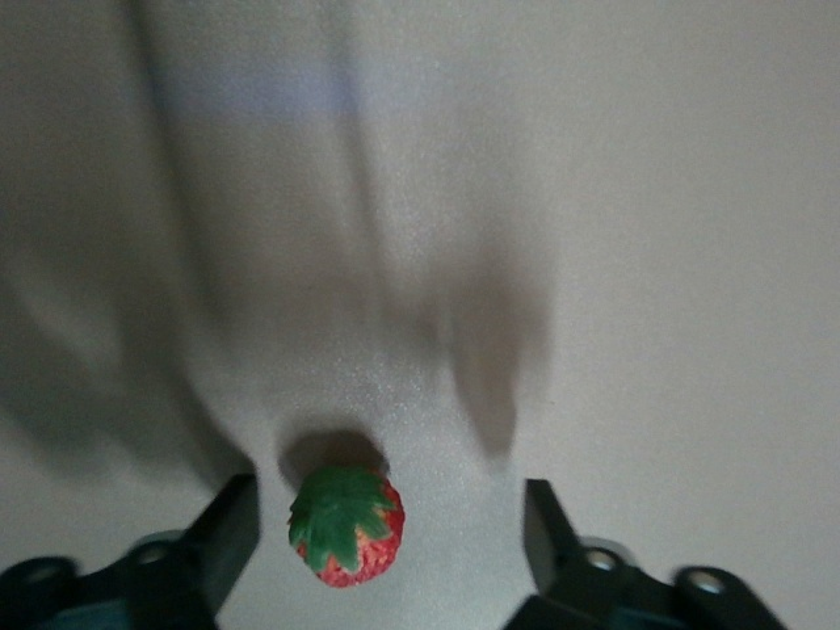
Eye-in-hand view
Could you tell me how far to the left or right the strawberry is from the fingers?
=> Left 0.9 cm
